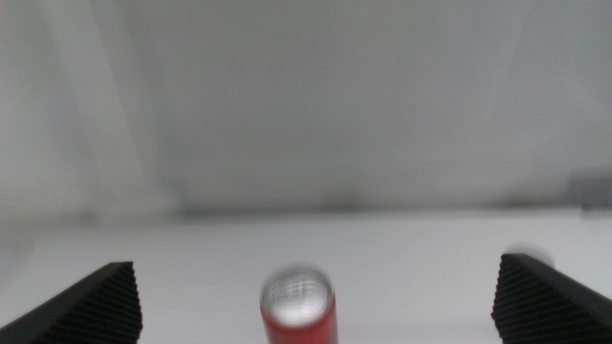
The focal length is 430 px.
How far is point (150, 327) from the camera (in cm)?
48.8
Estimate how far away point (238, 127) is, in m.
0.567
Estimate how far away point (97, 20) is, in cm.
48.9
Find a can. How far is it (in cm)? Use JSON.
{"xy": [298, 311], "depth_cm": 30.9}
